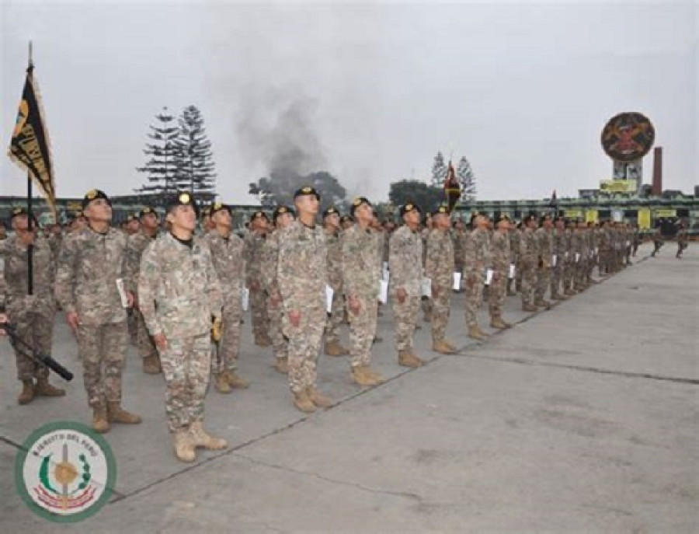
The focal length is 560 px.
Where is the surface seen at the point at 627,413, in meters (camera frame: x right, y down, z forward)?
(2.39, 1.26, 4.80)

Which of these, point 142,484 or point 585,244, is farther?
point 585,244

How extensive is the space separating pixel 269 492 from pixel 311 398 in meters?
1.65

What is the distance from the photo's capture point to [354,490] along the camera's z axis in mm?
3377

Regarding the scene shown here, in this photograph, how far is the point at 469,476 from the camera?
358 centimetres

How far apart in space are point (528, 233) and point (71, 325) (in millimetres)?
8243

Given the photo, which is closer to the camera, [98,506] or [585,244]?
[98,506]

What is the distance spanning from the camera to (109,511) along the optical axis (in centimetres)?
315

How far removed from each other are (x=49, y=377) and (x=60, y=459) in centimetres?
255

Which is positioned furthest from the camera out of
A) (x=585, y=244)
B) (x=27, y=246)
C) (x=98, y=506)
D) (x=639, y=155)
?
(x=639, y=155)

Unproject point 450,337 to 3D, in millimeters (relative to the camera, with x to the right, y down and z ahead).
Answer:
(1458, 1025, 8102)

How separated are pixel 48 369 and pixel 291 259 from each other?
2745 millimetres

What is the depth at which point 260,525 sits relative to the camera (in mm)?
2982

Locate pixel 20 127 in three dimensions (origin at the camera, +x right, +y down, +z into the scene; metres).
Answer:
(-2.98, -1.26, 5.07)

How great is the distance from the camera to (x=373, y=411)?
15.9 ft

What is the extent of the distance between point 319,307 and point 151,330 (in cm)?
154

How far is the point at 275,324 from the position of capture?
20.5 ft

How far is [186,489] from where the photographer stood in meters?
3.41

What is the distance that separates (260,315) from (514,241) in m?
5.75

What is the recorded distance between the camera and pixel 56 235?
1070 centimetres

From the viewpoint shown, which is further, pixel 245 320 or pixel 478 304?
pixel 245 320

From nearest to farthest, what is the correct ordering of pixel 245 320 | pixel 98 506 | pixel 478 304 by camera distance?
pixel 98 506 → pixel 478 304 → pixel 245 320

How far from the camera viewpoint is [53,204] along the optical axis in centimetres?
504
